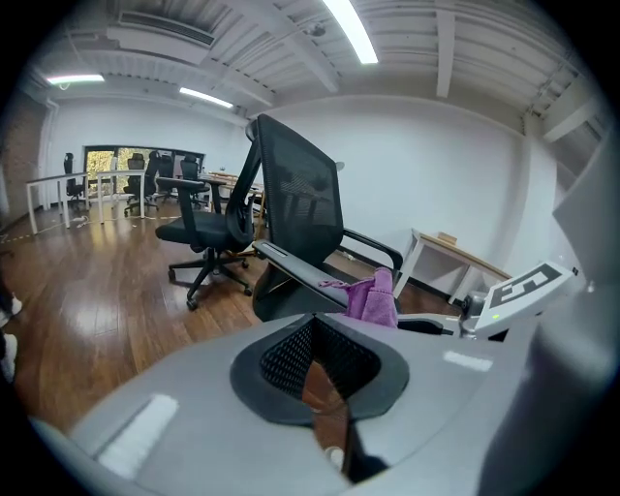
Is the cloth @ 377,296 in excess of 0.3 meters from the lens? Yes or no? No
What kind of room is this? An office with a wooden floor
Depth of the point at 197,327 from the viewer? Report lengths in m. From the lens, the point at 197,327 is about 0.625 meters away.
Which is further off, the point at 294,246 or the point at 299,125? Between the point at 294,246 and the point at 299,125, the more distant from the lens is the point at 299,125.
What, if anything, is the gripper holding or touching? It appears to be touching or holding something purple that looks like cloth.
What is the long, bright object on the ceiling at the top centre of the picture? It is a white ceiling light.
What depth would a depth sensor at the camera report for the armrest @ 296,267? Report lengths in m. Measured from the camera, the armrest @ 296,267 is 0.262 meters away.
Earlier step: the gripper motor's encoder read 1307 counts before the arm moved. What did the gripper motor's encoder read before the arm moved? 1307 counts
